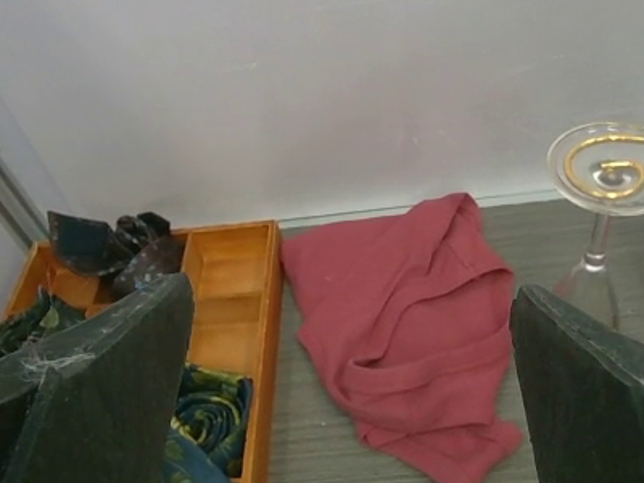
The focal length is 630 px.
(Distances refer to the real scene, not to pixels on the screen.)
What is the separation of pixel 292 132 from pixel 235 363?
22.7 cm

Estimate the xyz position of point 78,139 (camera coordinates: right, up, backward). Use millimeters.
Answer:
(-241, 102, -636)

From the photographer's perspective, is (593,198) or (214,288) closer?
(593,198)

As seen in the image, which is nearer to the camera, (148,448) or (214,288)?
(148,448)

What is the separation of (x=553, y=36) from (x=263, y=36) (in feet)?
0.836

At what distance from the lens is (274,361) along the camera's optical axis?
0.573m

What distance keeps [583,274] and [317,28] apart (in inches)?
12.02

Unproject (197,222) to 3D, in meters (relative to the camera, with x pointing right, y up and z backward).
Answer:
(-0.140, 0.021, -0.724)

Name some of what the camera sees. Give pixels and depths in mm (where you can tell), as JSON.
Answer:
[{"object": "clear glass", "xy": [614, 169]}, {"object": "red cloth", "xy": [408, 330], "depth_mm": 550}]

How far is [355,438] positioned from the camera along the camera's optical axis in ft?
1.714

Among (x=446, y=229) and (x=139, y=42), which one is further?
(x=446, y=229)

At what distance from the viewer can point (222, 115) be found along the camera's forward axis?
61.0cm

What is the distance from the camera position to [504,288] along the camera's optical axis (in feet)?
1.884

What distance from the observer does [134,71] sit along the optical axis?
575 millimetres

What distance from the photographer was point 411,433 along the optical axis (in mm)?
505

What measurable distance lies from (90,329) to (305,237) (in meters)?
0.518

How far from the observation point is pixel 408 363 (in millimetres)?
499

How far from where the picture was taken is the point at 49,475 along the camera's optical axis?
8.5 cm
